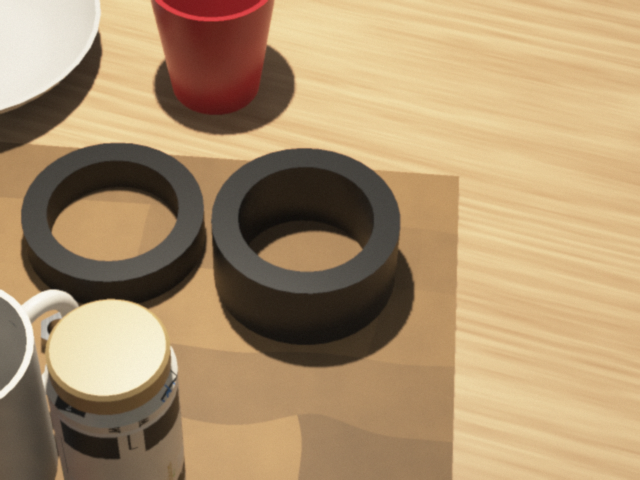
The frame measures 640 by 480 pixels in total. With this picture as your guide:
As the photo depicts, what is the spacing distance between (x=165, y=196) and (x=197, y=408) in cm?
14.8

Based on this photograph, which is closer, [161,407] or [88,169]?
[161,407]

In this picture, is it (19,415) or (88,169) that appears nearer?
(19,415)

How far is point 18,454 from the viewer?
2.400 feet

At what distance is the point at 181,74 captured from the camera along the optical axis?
3.058ft

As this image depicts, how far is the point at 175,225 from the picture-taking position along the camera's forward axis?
86.7 centimetres

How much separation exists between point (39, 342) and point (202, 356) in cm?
9.1

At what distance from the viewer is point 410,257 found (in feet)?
2.91

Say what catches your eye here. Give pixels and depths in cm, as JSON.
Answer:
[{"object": "mug", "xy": [26, 391], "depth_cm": 70.9}]

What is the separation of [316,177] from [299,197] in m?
0.02

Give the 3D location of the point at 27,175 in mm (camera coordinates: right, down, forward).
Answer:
(-178, -39, 920)

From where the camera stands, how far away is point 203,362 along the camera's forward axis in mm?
837

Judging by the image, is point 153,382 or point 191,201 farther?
point 191,201

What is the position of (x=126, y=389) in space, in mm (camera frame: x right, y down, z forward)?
(-86, 67, 676)

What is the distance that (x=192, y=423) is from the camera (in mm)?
812

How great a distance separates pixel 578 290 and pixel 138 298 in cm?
25.3

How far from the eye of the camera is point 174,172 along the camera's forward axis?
893 millimetres

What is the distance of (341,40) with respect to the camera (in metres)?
1.00
